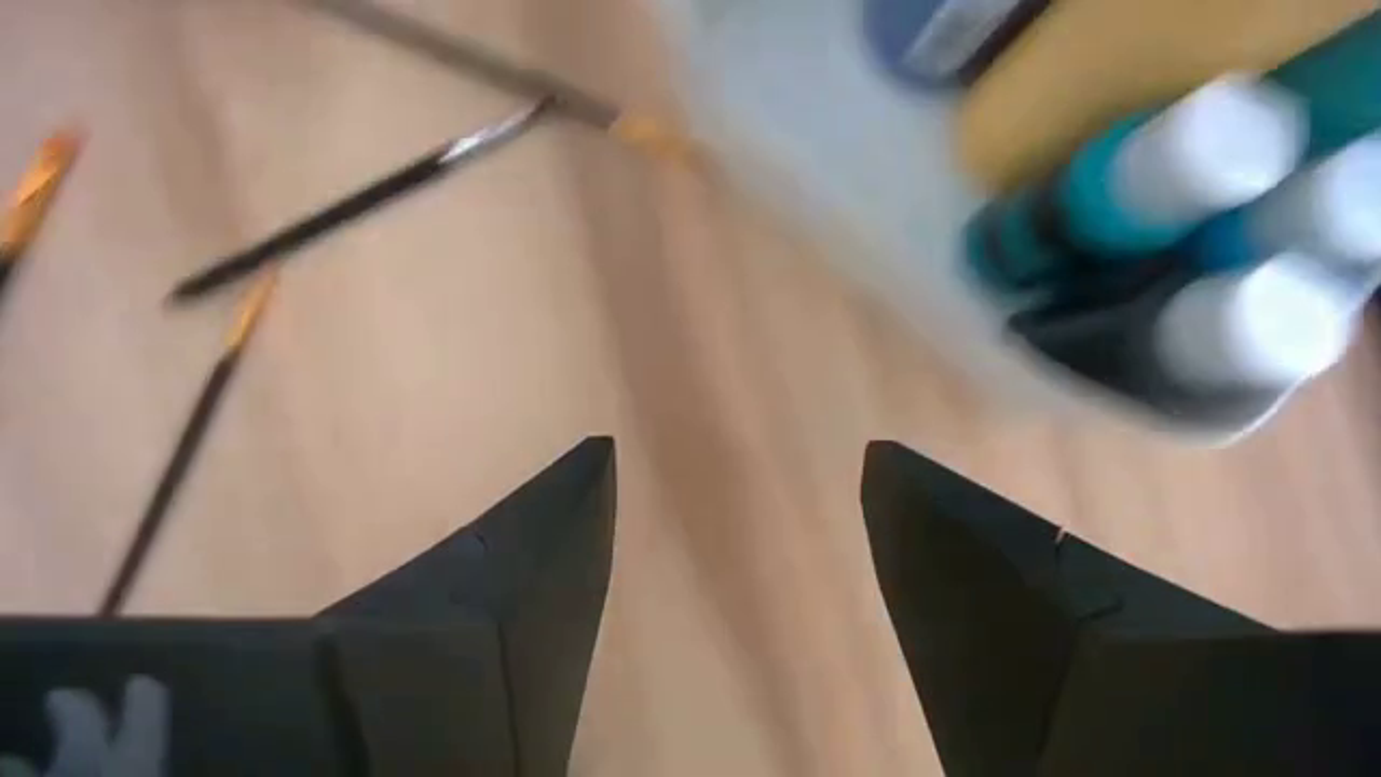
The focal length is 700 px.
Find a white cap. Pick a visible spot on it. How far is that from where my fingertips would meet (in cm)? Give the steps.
Where the fingertips would meet: at (752, 512), depth ≈ 10.9 cm
White cap: at (1215, 150), depth ≈ 15.1 cm
Ahead = object depth − fingertip depth = 15.1 − 10.9 = 4.2 cm
Right of the fingertips ≈ 10.6 cm
Down from the fingertips ≈ -7.2 cm
Straight-line distance = √(ahead² + right² + down²) = √(4.2² + 10.6² + (-7.2)²) = 13.5 cm
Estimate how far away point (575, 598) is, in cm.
8.1
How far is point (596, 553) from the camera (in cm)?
9.1
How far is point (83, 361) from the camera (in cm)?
23.2
